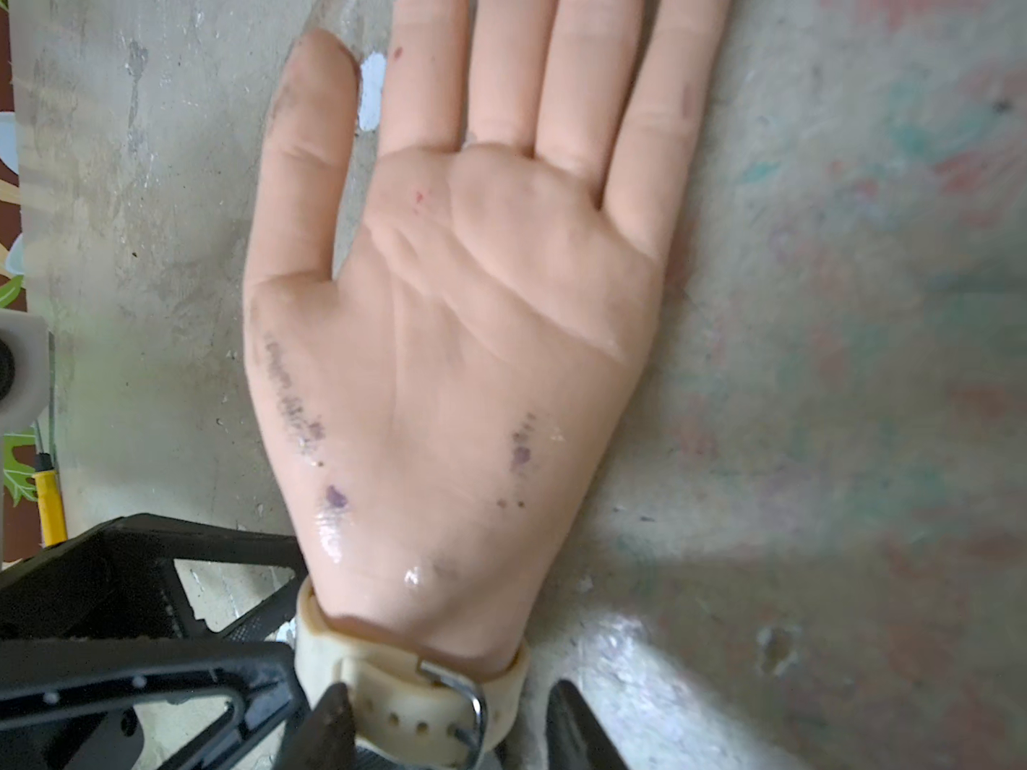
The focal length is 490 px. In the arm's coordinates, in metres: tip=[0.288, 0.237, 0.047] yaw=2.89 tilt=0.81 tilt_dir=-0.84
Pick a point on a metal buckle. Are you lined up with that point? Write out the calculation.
Metal buckle: pixel (442, 676)
Going straight down, the gripper lands at: (448, 710)
Gap right in the picture: about -0.001 m
Gap up in the picture: about 0.007 m
Picture right, in the arm's axes = (cos(yaw), sin(yaw)) = (cos(2.89), sin(2.89)) = (-0.969, 0.249)
Picture up, in the arm's axes = (-sin(yaw), cos(yaw)) = (-0.249, -0.969)
Move = gap right * picture right + gap up * picture up = -0.001 * (-0.969, 0.249) + 0.007 * (-0.249, -0.969) = (-0.001, -0.007) m
Target = tip + move = (0.288, 0.237) + (-0.001, -0.007) = (0.287, 0.230) m
Length of the move = sqrt((-0.001)^2 + (-0.007)^2) = 0.007 m
Lined up (within 0.02 m)? 0.007 < 0.02, so yes
